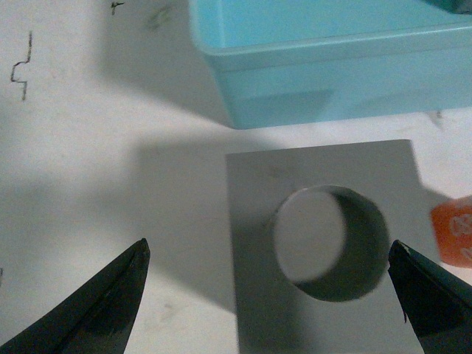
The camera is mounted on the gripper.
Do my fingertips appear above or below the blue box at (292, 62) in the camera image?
below
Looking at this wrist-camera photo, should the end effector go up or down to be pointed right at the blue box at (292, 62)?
up
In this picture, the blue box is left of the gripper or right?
right
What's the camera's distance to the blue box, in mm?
137 mm
